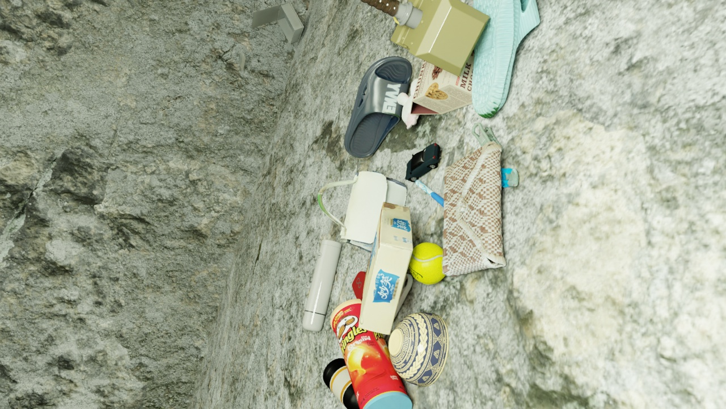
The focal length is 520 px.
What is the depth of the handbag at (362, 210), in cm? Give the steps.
Edge pixels: (390, 178), (342, 241)
Actual size across the line of sight ~ 15.6 cm
Apparent size = sqrt((390 - 342)**2 + (241 - 178)**2) = 79 px
Distance from the camera = focal length * actual size / apparent size = 520 * 15.6 / 79 = 102.7 cm
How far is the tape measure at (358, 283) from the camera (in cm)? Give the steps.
Edge pixels: (361, 271), (357, 298)
Actual size across the line of sight ~ 5.9 cm
Apparent size = sqrt((361 - 357)**2 + (298 - 271)**2) = 27 px
Distance from the camera = focal length * actual size / apparent size = 520 * 5.9 / 27 = 113.6 cm
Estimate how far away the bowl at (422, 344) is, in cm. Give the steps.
Edge pixels: (420, 312), (420, 386)
Actual size across the line of sight ~ 11.5 cm
Apparent size = 386 - 312 = 74 px
Distance from the camera = focal length * actual size / apparent size = 520 * 11.5 / 74 = 80.8 cm
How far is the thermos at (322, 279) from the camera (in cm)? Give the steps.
Edge pixels: (332, 240), (310, 331)
Actual size across the line of sight ~ 23.1 cm
Apparent size = sqrt((332 - 310)**2 + (331 - 240)**2) = 94 px
Distance from the camera = focal length * actual size / apparent size = 520 * 23.1 / 94 = 127.8 cm
